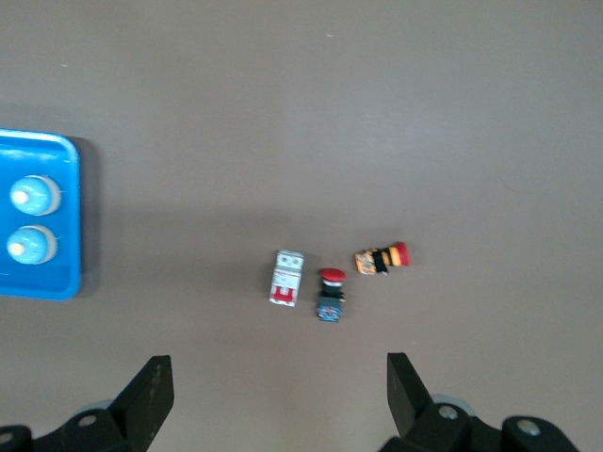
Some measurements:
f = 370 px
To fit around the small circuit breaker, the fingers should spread 4 centimeters.
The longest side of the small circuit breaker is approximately 8 centimeters.
